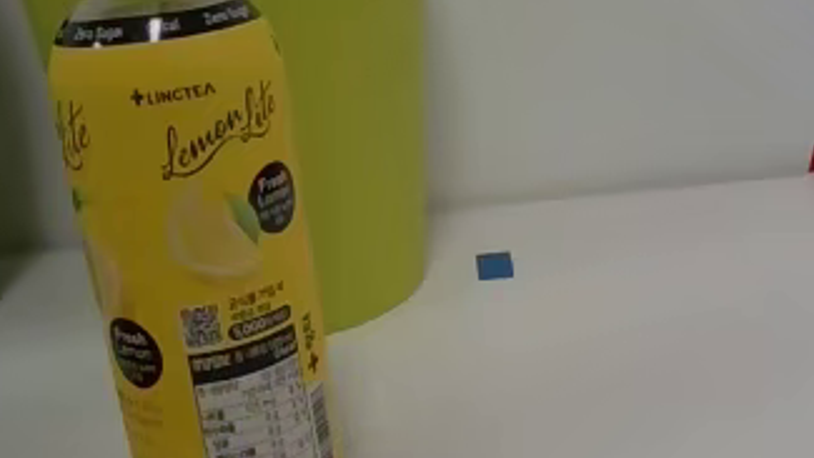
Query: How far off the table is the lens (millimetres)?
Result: Approximately 196 millimeters.
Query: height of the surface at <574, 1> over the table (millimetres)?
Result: Approximately 122 millimeters.
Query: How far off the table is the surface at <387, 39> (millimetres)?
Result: Approximately 131 millimeters.
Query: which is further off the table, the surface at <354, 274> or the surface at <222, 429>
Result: The surface at <222, 429>.
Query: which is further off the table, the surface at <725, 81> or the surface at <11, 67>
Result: The surface at <11, 67>.
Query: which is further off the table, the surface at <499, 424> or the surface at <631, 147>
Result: The surface at <631, 147>.
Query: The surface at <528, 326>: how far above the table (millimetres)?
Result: Approximately 0 millimeters.
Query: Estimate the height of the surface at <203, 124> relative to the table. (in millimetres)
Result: Approximately 143 millimeters.
